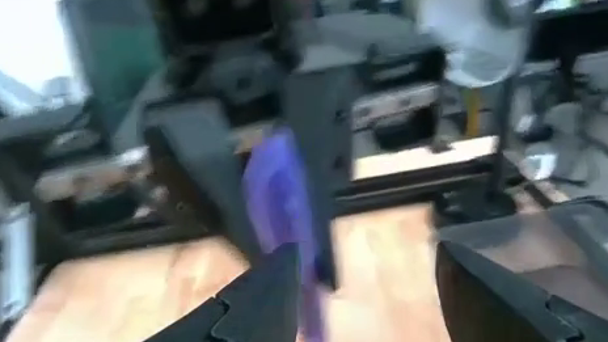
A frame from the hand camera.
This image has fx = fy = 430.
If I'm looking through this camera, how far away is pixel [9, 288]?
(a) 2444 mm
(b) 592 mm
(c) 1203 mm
(b)

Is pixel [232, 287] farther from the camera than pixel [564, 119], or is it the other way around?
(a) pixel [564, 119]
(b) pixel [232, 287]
(a)

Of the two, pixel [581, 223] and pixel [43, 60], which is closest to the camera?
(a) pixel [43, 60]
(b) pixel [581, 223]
(b)

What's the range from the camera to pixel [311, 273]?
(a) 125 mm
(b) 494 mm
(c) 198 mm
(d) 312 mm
(a)

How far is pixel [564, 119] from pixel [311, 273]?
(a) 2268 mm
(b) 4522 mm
(a)

